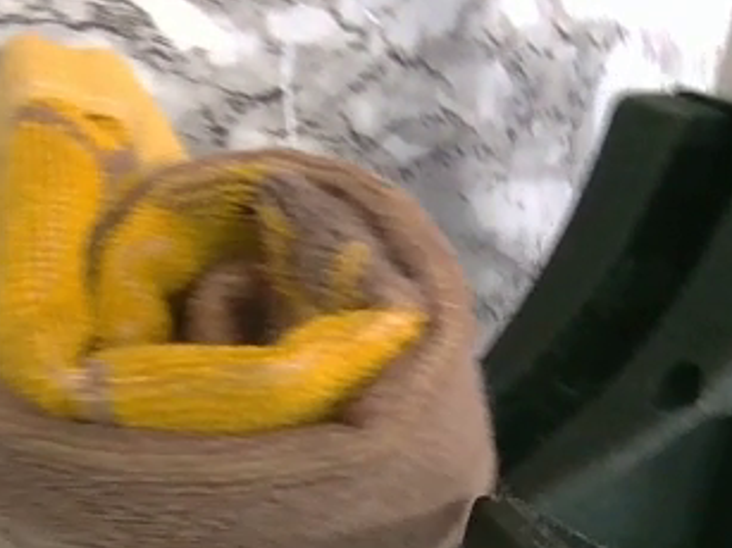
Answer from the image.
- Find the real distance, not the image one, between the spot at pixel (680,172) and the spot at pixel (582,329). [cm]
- Estimated: 3.2 cm.
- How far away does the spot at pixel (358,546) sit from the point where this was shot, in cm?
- That's 13.1 cm.
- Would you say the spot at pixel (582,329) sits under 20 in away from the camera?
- Yes.
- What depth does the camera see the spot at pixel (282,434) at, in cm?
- Looks like 12.0 cm.
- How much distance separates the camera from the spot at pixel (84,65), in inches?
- Looks like 6.4 in.
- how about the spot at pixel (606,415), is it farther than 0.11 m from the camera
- Yes.
